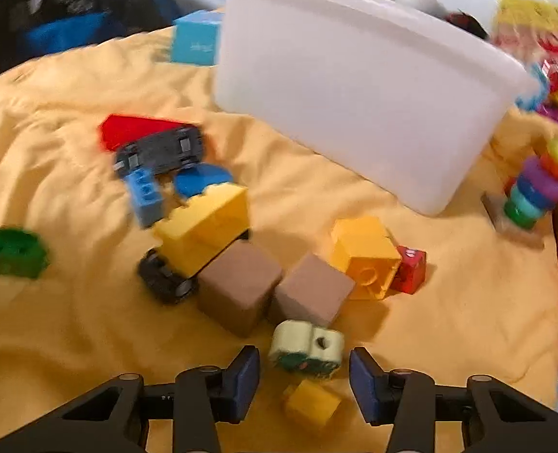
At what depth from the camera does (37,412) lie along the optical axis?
0.111 metres

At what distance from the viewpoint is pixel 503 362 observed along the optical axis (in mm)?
168

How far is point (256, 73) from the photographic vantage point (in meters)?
0.282

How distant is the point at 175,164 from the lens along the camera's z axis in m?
0.225

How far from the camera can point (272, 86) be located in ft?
0.922

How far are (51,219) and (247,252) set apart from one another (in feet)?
0.428

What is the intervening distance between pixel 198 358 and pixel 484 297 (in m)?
0.181

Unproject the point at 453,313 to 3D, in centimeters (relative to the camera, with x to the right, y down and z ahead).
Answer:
(10.3, 4.9, 19.1)

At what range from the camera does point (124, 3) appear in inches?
27.63

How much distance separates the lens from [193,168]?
0.237 metres

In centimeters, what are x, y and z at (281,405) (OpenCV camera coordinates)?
(0.0, 7.5, 13.8)

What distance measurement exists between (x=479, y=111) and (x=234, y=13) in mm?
203

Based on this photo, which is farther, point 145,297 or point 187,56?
point 187,56

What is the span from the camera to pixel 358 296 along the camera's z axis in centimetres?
18.8

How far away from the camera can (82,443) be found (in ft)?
0.165

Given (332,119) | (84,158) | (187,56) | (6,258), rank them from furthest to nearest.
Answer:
(187,56) > (332,119) > (84,158) > (6,258)

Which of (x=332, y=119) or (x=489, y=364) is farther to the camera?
(x=332, y=119)

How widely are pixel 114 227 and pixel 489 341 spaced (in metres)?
0.231

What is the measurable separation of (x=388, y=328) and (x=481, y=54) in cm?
17.1

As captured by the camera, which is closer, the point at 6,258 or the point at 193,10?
the point at 6,258

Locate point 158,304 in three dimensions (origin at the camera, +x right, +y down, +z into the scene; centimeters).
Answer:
(-5.9, 3.6, 16.5)

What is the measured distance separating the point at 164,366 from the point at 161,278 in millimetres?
42

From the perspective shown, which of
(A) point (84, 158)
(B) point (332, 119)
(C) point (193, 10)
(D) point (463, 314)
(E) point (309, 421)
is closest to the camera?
(E) point (309, 421)
